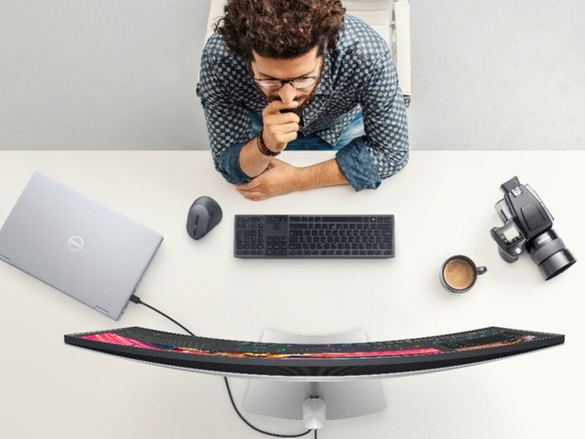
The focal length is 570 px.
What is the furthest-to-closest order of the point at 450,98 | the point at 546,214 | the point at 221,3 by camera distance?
1. the point at 450,98
2. the point at 221,3
3. the point at 546,214

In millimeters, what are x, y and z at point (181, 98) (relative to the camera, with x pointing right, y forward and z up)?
(-425, 2184, 464)

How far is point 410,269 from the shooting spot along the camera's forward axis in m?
1.30

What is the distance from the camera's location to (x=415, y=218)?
1330mm

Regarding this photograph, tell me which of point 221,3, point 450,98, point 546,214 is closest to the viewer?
point 546,214

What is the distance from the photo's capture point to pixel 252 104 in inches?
54.1

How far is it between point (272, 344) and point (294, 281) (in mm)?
311

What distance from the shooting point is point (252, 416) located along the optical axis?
1.25m

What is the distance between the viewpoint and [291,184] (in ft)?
4.40

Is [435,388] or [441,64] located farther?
[441,64]

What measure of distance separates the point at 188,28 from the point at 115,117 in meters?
0.45

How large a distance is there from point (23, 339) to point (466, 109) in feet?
5.48

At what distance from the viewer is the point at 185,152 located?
54.8 inches

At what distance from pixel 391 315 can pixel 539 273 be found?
350 millimetres

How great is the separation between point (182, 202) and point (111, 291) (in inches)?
10.3

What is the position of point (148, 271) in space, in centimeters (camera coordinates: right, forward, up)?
(-34, 133, -12)

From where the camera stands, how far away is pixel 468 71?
2.15 m

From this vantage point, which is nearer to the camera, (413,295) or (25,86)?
(413,295)

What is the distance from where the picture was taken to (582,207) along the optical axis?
4.29 feet

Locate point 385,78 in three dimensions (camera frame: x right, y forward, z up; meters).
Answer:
(0.21, 1.26, 0.31)

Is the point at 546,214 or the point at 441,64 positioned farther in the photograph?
the point at 441,64

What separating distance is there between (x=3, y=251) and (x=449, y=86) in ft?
5.32

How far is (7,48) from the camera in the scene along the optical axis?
2.25 m
